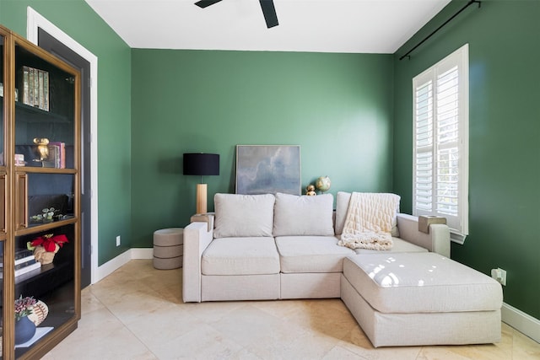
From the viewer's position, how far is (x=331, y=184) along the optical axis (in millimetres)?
3400

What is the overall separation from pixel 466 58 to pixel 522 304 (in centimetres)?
203

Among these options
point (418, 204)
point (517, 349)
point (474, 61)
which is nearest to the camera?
point (517, 349)

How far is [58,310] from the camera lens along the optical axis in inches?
68.1

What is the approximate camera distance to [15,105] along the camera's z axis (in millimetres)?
1426

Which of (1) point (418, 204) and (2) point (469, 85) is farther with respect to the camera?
(1) point (418, 204)

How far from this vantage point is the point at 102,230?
2.75 metres

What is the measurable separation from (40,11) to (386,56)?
3.76m

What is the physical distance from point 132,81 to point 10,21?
1.59m

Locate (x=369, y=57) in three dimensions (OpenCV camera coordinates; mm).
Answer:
(1364, -1683, 3422)

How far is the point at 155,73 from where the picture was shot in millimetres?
3305

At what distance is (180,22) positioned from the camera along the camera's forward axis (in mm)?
2736

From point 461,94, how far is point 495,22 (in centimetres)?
56

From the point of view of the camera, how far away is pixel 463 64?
2.26 metres

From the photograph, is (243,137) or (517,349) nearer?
(517,349)

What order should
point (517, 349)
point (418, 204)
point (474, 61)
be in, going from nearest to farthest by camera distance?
point (517, 349), point (474, 61), point (418, 204)

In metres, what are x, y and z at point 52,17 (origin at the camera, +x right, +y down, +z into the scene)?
(-1.83, -1.37, 2.09)

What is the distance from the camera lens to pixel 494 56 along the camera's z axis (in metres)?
1.98

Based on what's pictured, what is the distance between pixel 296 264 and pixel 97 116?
256 centimetres

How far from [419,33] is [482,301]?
2835 mm

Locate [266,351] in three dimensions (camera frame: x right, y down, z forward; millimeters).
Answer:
(-24, 1072, 1549)

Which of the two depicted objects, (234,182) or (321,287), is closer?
(321,287)

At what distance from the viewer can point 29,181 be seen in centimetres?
149
